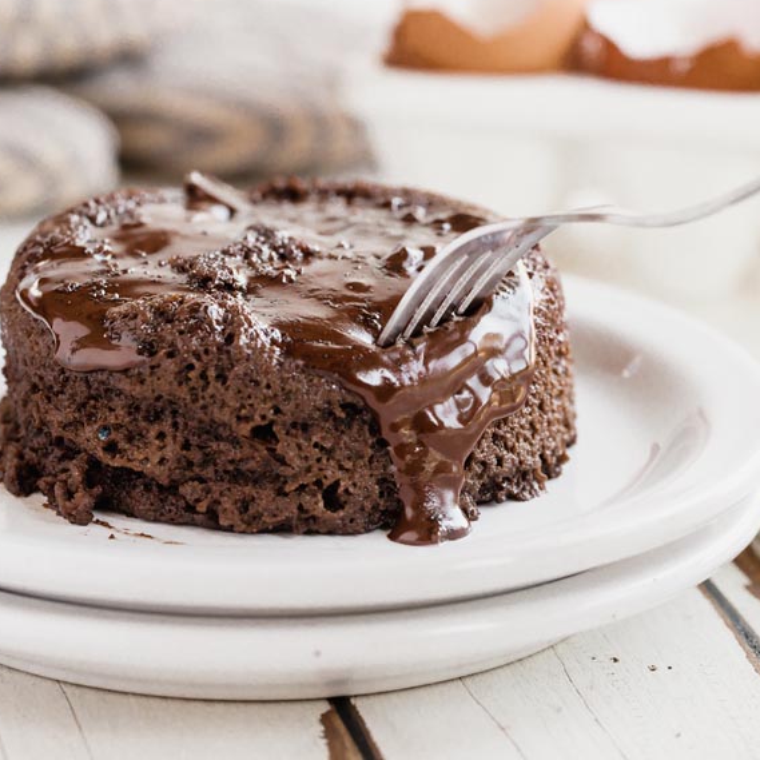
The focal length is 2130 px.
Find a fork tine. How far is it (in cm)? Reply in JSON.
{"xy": [434, 293], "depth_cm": 35.2}
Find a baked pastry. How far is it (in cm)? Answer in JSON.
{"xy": [269, 367], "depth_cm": 34.2}
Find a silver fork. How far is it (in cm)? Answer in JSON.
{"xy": [521, 235], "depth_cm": 35.6}
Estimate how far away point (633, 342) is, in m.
0.42
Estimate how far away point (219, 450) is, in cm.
35.1
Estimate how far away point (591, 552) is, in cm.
32.3
